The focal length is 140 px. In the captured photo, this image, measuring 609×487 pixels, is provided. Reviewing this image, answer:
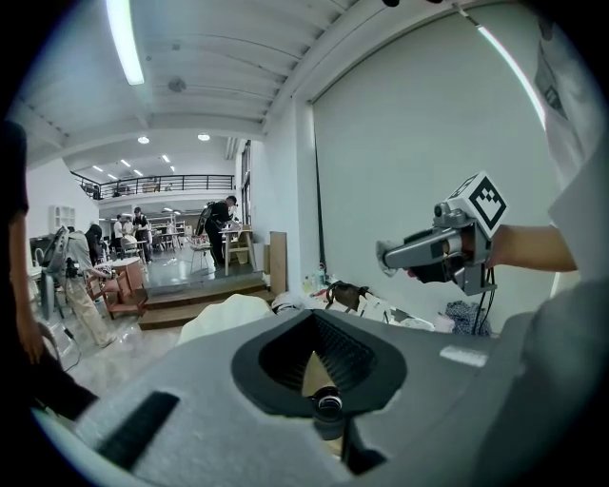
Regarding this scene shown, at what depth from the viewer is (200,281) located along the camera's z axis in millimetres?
1947

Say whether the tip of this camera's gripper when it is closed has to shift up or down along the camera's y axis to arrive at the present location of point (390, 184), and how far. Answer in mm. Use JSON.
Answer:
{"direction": "up", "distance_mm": 444}

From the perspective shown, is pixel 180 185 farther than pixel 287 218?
Yes

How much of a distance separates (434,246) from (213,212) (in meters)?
3.271

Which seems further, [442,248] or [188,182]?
[188,182]

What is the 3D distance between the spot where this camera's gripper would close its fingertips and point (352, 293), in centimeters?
112.8

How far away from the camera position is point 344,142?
44.99 inches

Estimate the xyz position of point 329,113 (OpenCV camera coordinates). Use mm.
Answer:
(227, -1360, 1224)

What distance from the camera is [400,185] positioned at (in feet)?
2.669

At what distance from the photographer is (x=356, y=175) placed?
43.44 inches

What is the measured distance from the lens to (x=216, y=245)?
261.6cm

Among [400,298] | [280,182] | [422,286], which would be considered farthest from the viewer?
[280,182]

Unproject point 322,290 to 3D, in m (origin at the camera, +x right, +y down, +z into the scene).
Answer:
(0.137, 0.500, 1.383)

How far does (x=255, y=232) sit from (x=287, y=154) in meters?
2.054

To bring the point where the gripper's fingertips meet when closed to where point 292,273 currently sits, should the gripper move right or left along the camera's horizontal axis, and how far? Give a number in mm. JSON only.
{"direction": "left", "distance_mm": 194}

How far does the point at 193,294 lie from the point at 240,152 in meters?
6.280

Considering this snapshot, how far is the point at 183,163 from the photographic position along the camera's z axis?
469.4cm

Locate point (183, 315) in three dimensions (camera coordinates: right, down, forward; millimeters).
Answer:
(-1525, 912, 1298)

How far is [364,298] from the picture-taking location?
98.0cm

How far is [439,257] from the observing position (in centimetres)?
14.5

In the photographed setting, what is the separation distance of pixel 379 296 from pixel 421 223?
2.058 feet

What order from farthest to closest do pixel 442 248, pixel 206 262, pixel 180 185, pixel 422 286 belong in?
pixel 180 185 → pixel 206 262 → pixel 422 286 → pixel 442 248

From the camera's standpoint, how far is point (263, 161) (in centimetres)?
236.9

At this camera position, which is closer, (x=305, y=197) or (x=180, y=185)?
(x=305, y=197)

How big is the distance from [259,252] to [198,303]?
1.267 meters

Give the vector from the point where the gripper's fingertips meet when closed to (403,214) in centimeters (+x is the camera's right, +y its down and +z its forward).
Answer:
(61.1, -22.4, 71.2)

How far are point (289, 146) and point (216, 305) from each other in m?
1.817
